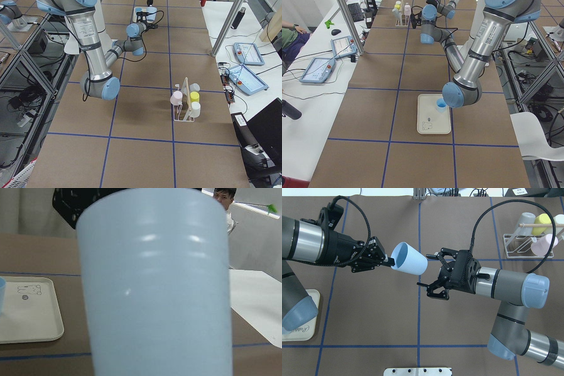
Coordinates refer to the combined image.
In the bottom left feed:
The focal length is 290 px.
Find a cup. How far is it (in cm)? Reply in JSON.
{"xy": [156, 297], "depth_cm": 11.9}
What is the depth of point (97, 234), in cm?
13.2
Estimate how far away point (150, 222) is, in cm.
12.3
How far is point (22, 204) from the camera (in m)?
1.730
